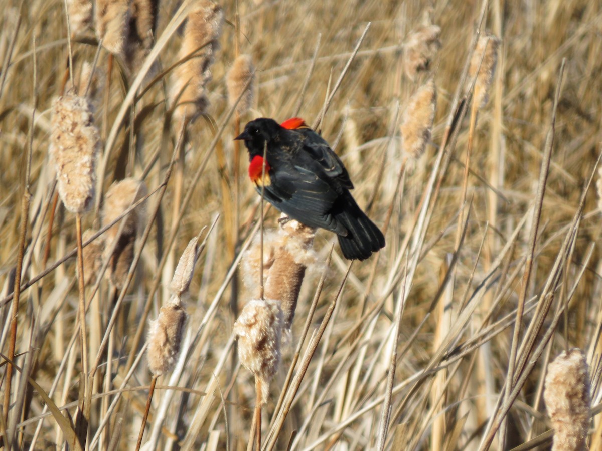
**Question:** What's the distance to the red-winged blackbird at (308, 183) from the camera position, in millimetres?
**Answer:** About 970 millimetres.

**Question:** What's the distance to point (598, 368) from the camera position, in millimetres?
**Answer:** About 795 millimetres.

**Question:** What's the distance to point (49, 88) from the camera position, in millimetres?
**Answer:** About 1312 millimetres.

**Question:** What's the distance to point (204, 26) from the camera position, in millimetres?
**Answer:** About 780 millimetres.

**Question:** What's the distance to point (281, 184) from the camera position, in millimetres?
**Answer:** About 996 millimetres.

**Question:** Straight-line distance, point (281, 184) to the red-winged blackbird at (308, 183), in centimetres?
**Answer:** Around 4.0 centimetres, point to point.

